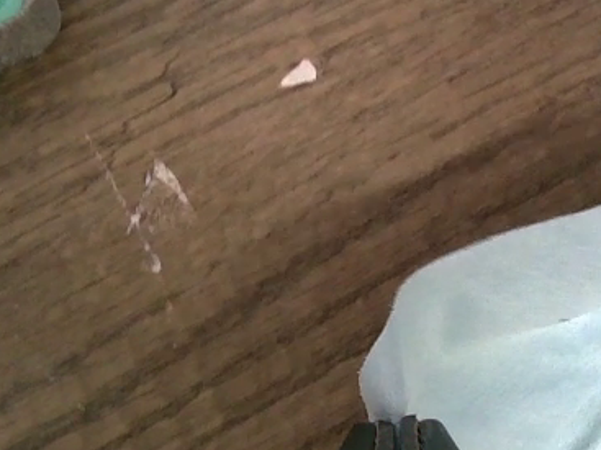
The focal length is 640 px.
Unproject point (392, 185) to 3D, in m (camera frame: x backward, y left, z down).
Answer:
(-0.139, -0.020, -0.009)

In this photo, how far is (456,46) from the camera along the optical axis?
0.142 m

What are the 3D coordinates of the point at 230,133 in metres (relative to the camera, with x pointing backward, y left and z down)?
(-0.142, 0.015, -0.020)

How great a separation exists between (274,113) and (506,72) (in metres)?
0.053

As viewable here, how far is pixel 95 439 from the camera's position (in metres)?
0.137

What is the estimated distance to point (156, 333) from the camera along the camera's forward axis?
0.139 m

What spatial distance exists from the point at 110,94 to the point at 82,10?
20 mm

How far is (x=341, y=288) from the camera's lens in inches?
5.41

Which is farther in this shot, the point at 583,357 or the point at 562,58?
the point at 562,58

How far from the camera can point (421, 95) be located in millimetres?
141

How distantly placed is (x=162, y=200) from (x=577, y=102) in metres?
0.094

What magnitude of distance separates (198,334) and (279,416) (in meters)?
0.024

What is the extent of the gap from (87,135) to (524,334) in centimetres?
10.0

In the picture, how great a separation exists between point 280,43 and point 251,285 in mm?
54

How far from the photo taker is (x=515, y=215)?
0.137 m

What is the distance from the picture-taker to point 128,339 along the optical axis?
5.46 inches

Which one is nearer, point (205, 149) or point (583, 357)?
point (583, 357)

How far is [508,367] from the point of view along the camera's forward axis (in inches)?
4.57

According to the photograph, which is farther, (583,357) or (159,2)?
(159,2)

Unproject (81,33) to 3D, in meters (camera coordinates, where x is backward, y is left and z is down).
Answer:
(-0.147, 0.047, -0.042)

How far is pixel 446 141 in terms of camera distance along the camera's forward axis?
0.139 metres
